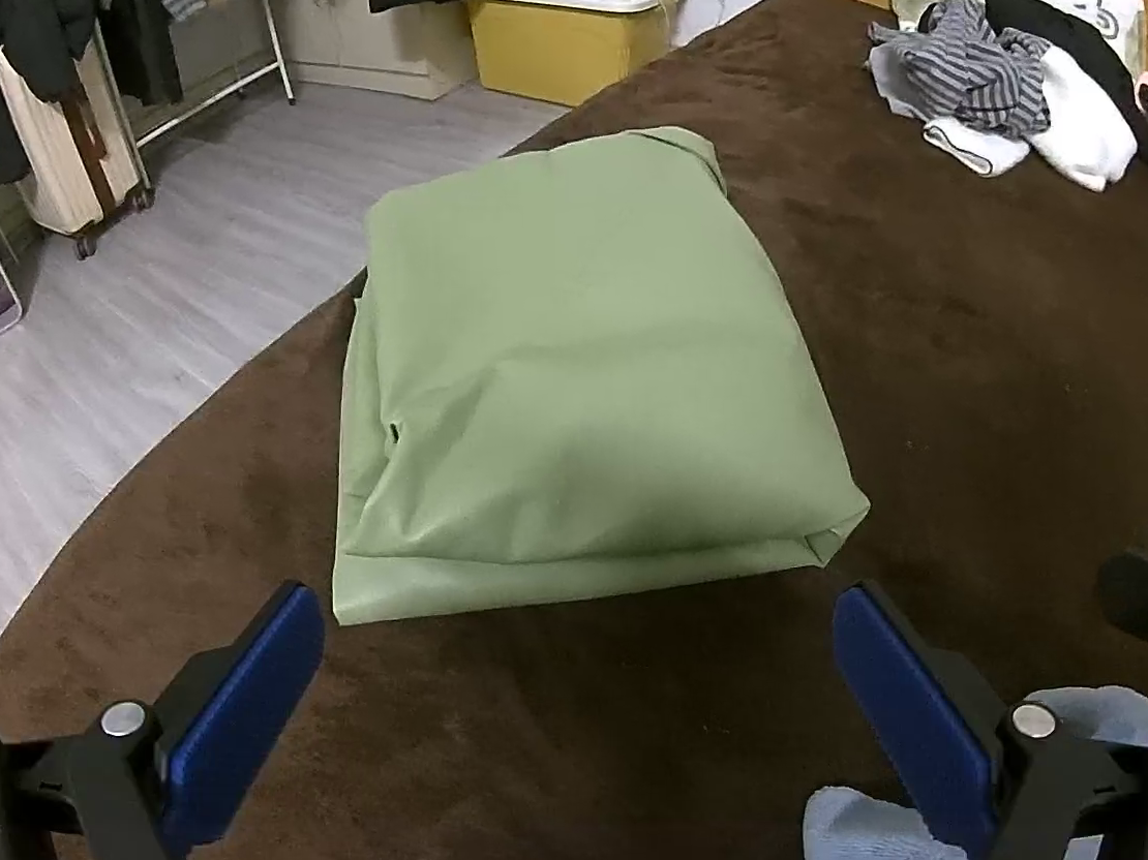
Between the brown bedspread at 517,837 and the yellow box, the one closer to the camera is the brown bedspread.
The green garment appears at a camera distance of 290 millimetres.
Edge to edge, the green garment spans 255 millimetres.
